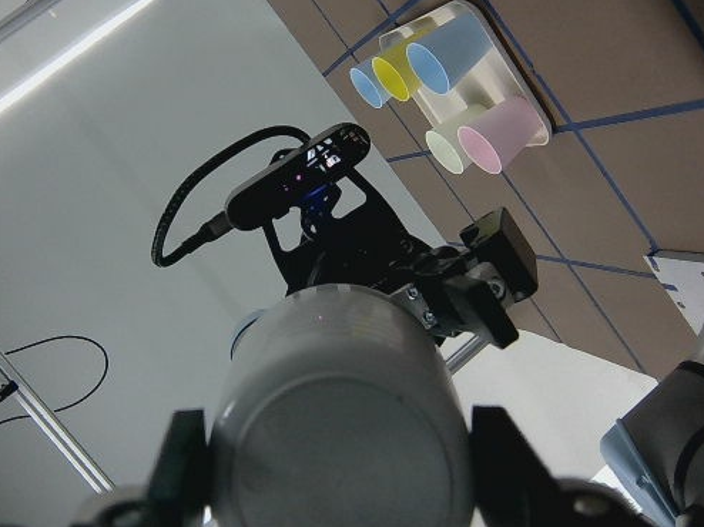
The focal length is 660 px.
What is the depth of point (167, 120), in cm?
251.0
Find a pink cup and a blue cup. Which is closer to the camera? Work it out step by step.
Pink cup: pixel (506, 127), depth ≈ 82.5 cm
Blue cup: pixel (364, 77), depth ≈ 103.6 cm
Depths: 82.5 < 103.6
Closer: pink cup
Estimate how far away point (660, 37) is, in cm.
59.4
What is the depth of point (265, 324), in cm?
17.1
